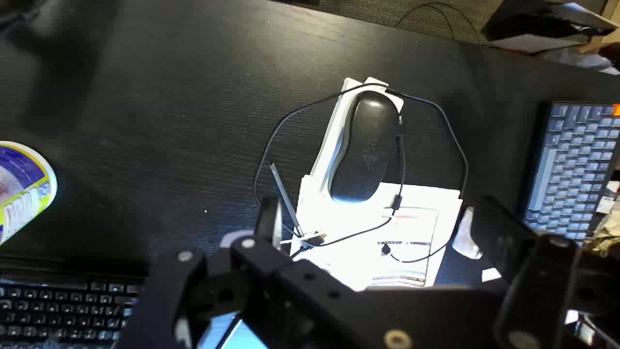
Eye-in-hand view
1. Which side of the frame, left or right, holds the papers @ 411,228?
right
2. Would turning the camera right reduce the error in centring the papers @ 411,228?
yes
